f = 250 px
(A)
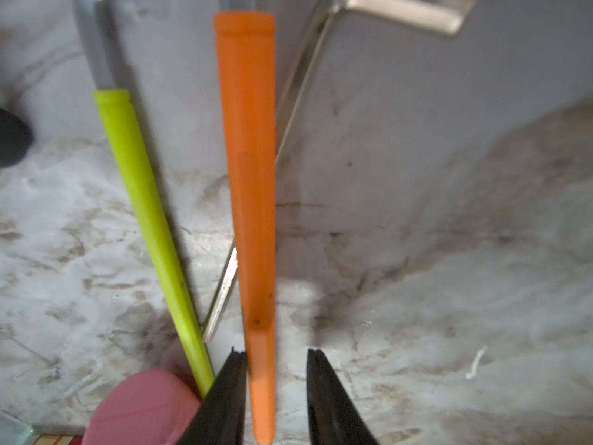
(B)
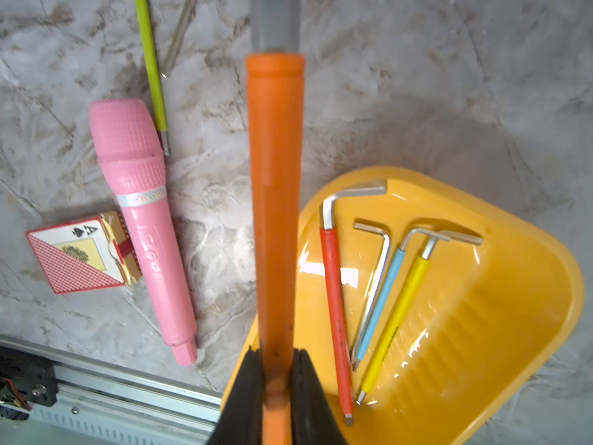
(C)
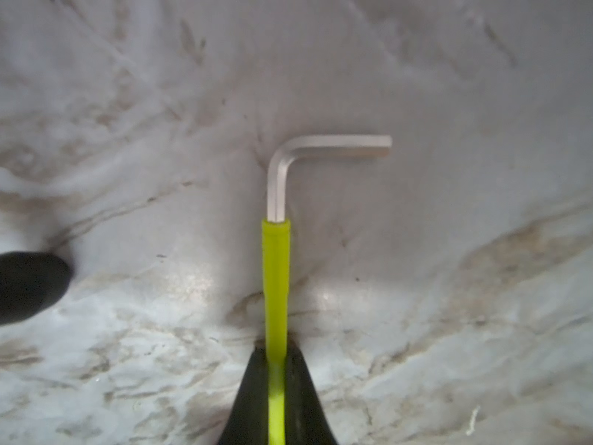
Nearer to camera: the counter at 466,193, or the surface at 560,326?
The counter at 466,193 is nearer.
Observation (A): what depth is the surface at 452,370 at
Around 10.2 cm.
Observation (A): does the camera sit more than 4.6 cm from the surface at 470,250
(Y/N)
Y
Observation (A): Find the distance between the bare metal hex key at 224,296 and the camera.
The camera is 9.3 cm from the bare metal hex key at 224,296.
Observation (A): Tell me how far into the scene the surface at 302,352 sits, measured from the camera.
About 10.5 cm.
